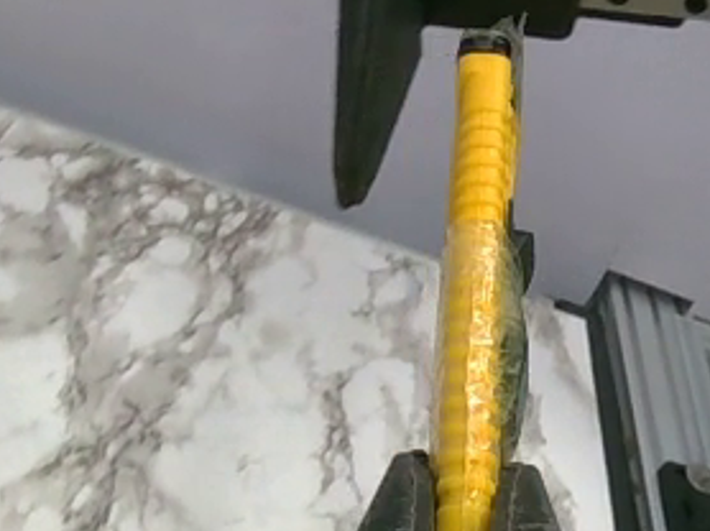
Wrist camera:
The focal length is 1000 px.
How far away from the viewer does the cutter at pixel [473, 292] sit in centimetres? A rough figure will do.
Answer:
about 14 cm
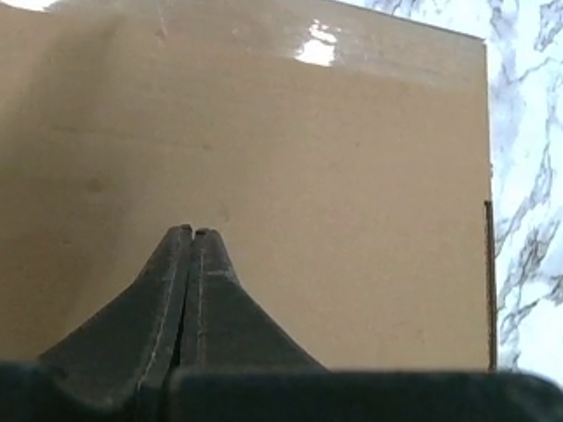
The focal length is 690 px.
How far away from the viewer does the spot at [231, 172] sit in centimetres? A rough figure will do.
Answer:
about 19 cm
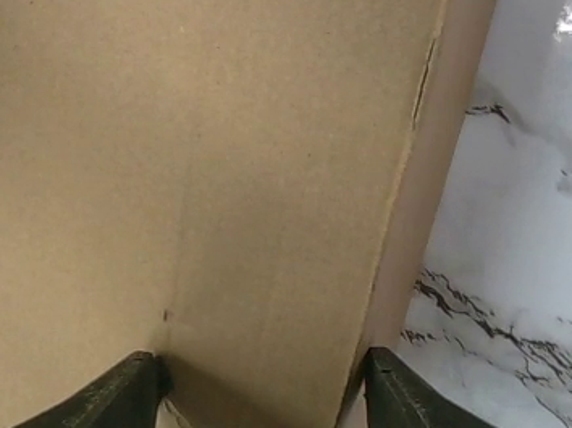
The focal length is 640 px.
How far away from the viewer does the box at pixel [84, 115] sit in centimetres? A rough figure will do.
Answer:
about 14 cm
